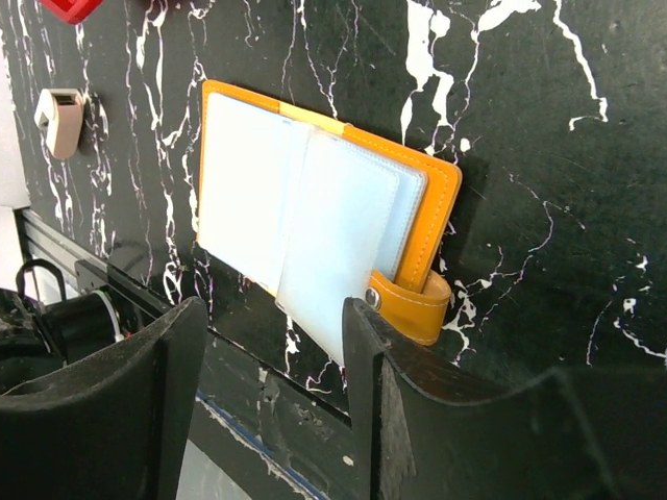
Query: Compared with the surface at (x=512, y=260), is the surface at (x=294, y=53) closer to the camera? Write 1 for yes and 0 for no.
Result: 0
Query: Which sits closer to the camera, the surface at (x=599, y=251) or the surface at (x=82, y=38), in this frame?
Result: The closer one is the surface at (x=599, y=251).
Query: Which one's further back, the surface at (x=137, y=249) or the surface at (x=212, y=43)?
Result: Probably the surface at (x=137, y=249).
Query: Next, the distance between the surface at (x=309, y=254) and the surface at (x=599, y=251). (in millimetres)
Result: That's roughly 117 millimetres.
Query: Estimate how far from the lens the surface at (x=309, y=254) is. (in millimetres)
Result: That's 217 millimetres.
